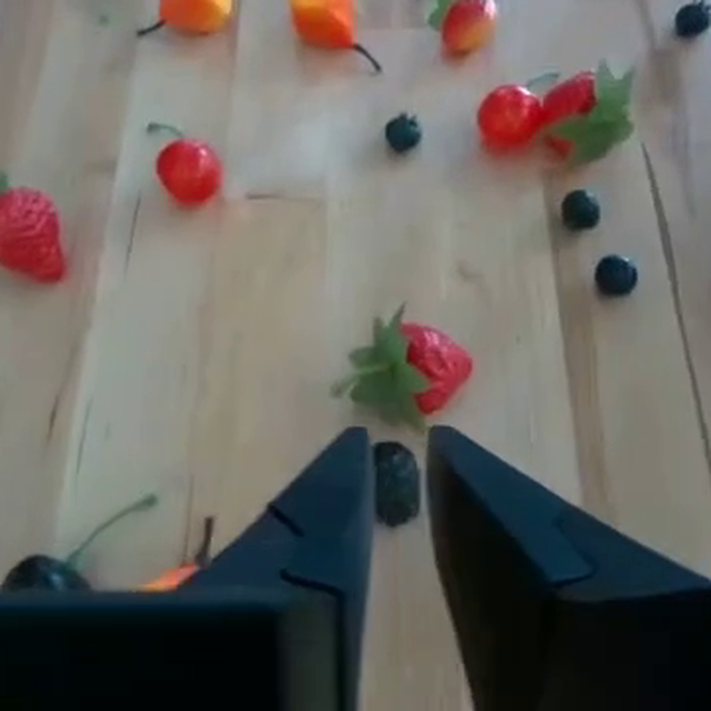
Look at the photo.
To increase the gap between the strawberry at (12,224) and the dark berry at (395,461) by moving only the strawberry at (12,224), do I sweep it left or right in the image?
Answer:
left
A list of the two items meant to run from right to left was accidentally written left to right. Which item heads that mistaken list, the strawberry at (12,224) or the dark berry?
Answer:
the strawberry
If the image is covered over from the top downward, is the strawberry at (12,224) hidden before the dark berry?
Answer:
yes
